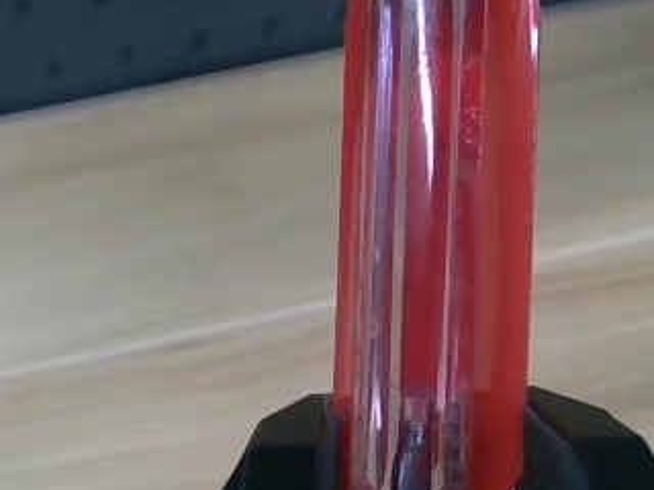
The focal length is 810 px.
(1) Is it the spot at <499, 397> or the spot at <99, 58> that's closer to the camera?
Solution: the spot at <499, 397>
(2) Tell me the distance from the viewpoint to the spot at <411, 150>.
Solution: 9.4 cm
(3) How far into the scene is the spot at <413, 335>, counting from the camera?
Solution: 9.1 cm
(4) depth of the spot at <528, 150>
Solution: 9.7 cm
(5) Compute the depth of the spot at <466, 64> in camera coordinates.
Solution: 9.4 cm
